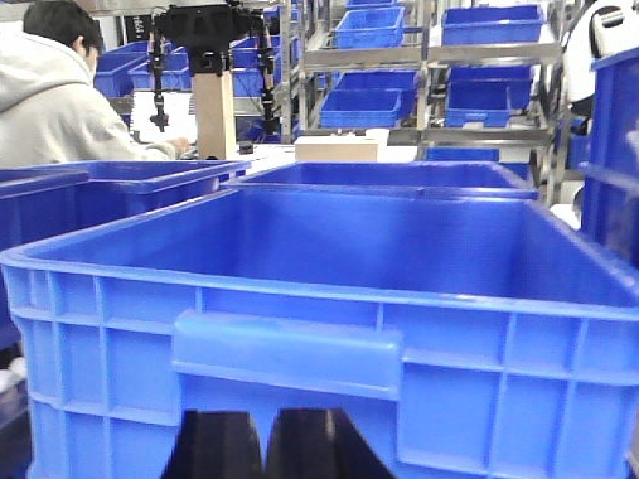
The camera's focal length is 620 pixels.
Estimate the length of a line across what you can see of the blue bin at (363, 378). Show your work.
Physical size ≈ 28.5 cm
Endpoints: (24, 340), (636, 409)
Size in the image = sqrt((636 - 24)^2 + (409 - 340)^2) = 616 px
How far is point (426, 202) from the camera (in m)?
0.630
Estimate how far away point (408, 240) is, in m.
0.644
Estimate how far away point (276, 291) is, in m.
0.271
